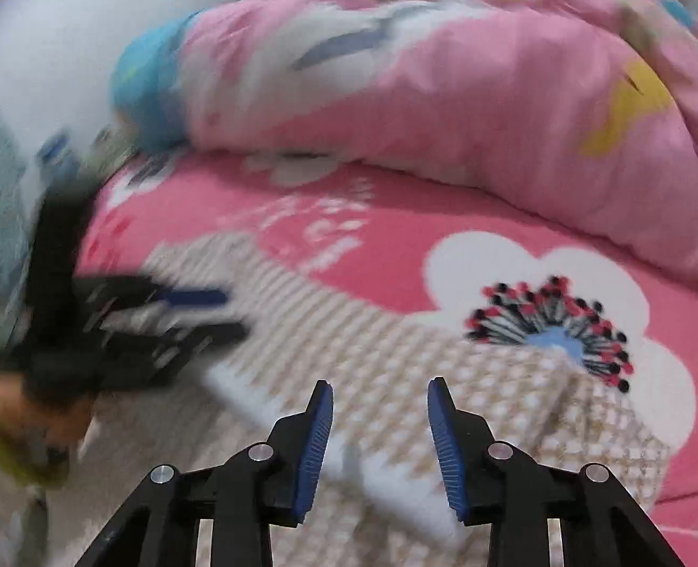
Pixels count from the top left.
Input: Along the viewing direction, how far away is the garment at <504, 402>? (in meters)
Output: 0.136 meters
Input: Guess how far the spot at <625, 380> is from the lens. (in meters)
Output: 0.145 meters
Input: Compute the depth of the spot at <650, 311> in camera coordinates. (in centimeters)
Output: 16.7 centimeters
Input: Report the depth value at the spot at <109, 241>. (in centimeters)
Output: 41.8 centimeters
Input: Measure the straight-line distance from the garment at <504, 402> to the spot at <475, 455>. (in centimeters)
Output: 7.8 centimeters
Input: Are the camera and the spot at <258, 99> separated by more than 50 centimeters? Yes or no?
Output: no
